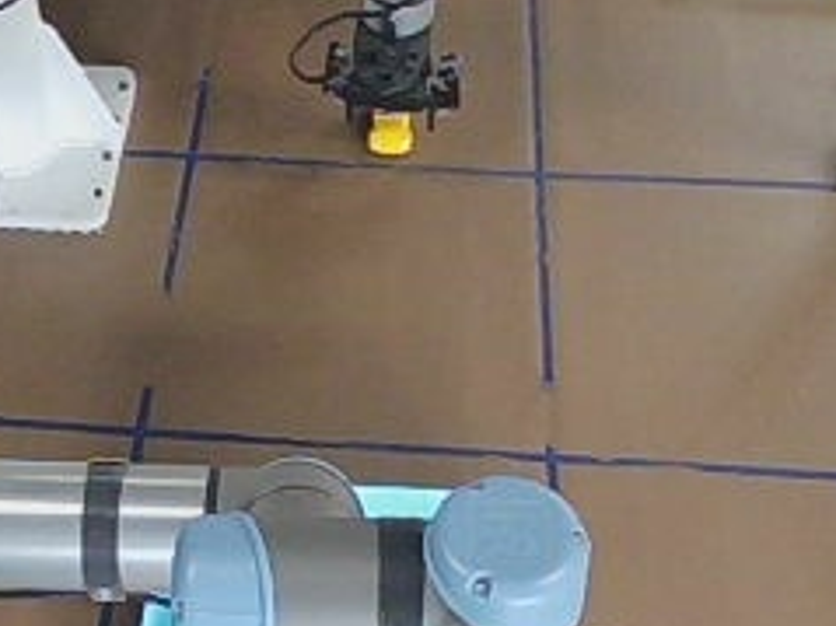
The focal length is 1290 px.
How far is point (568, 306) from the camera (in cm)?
134.8
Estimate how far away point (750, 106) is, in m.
1.533
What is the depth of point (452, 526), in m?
0.585
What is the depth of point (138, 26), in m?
1.625
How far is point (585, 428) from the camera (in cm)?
125.8
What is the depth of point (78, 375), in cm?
129.5
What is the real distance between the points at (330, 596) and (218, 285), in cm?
82.1
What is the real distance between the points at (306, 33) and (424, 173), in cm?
29.7
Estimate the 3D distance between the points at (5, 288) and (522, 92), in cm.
66.2
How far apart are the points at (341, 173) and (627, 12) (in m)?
0.480
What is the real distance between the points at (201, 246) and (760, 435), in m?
0.612
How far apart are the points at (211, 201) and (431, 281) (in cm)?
27.0
